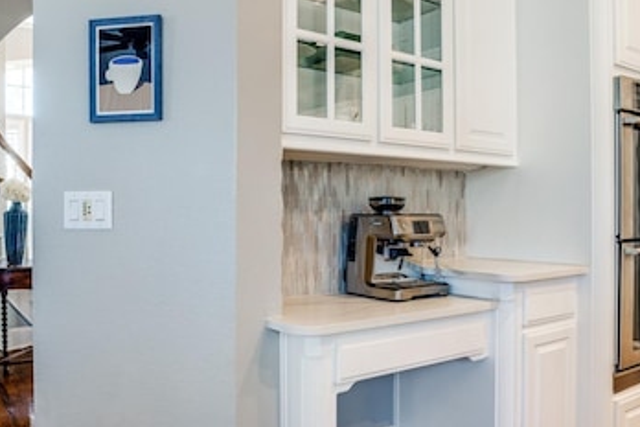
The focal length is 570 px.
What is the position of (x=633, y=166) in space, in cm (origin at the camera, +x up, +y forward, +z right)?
(19, 242, 130)

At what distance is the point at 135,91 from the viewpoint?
5.68 feet

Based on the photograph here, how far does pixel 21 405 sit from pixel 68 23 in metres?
2.34

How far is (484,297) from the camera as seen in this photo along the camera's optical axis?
222 cm

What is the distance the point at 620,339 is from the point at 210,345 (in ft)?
5.66

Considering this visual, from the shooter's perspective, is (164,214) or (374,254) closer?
(164,214)

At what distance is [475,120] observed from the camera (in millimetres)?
2493

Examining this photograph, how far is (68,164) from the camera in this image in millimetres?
1768

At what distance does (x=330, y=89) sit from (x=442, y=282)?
917 mm

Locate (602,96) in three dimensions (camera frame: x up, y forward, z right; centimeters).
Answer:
(47, 237, 114)

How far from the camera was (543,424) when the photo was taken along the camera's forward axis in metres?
2.25

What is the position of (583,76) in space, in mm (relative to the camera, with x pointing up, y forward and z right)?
(562, 2392, 1081)

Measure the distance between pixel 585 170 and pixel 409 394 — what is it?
3.96 feet

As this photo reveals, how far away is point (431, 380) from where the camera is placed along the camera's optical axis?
2406 mm

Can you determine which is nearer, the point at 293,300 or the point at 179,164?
the point at 179,164

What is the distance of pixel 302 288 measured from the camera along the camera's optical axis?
2323mm

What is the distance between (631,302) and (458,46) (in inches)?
50.9

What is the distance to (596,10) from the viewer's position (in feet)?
7.75

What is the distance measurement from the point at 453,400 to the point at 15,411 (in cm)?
233

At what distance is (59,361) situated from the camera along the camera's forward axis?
5.86 feet

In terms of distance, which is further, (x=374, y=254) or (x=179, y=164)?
(x=374, y=254)
